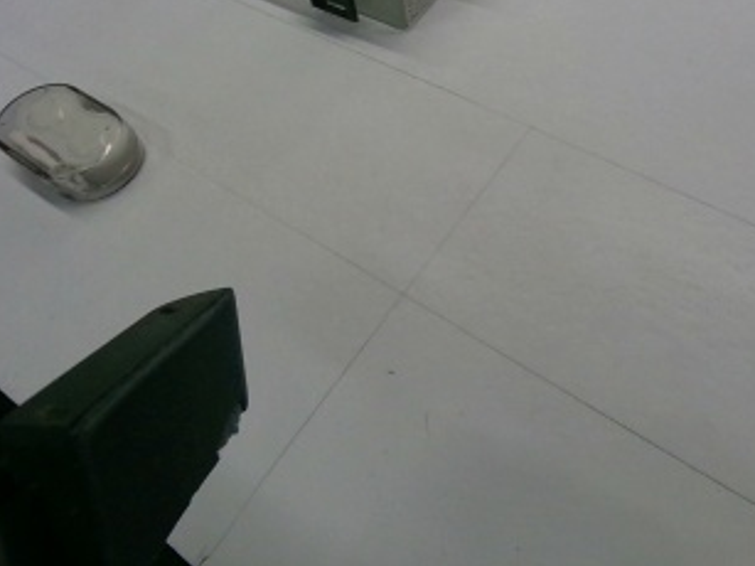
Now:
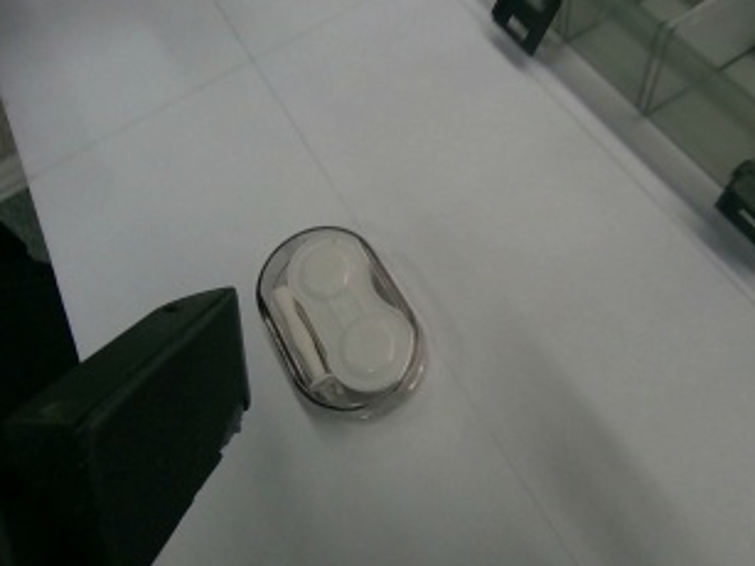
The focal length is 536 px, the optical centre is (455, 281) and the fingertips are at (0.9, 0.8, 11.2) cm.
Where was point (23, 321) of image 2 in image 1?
out of view
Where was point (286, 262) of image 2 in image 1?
[14, 115]
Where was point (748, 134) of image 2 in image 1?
out of view
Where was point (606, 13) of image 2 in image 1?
out of view
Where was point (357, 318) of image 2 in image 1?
[75, 128]
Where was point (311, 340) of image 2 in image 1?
[44, 151]
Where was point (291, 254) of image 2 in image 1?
[16, 111]
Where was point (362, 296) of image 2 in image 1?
[77, 116]
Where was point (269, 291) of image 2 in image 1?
[6, 135]
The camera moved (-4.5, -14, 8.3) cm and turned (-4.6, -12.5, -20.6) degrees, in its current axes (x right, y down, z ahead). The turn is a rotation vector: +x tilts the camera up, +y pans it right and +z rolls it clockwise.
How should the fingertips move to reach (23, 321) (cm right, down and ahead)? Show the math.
Same point in image 1: out of view, so can't triangulate
Estimated depth ≈ 20.2 cm
Right of the camera ≈ -16.5 cm
Down from the camera ≈ 1.5 cm
From the fingertips = (right, down, depth) − fingertips = (-16.5, 1.5, 20.2) − (0.9, 0.8, 11.2) = (-17.4, 0.7, 9.0) cm
Between the fingers? no
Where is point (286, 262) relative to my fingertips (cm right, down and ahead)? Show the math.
Same point in image 1: (14, 115)
Lens distortion: small
Without the rotation = (14, 115) rotated by (4.6, 12.5, 20.6) degrees = (250, -22)
Disparity in y = -22 − 262 = -284 px
Pixels from centre = -22 − 281 = -303 px
Depth = (focal length × move down − pixels from centre × move ahead) ÷ disparity = (536 × (-14) − (-303) × 8.3) ÷ (-284) = (-7504 − (-2514.9)) ÷ (-284) = -4989.1 ÷ (-284) = 17.6 cm
Right of the camera = (x − centre x) × depth ÷ focal length = (286 − 455) × 17.6 ÷ 536 = -5.5 cm
Down from the camera = (y − centre y) × depth ÷ focal length = (262 − 281) × 17.6 ÷ 536 = -0.6 cm
From the fingertips = (right, down, depth) − fingertips = (-5.5, -0.6, 17.6) − (0.9, 0.8, 11.2) = (-6.4, -1.4, 6.4) cm
Between the fingers? no
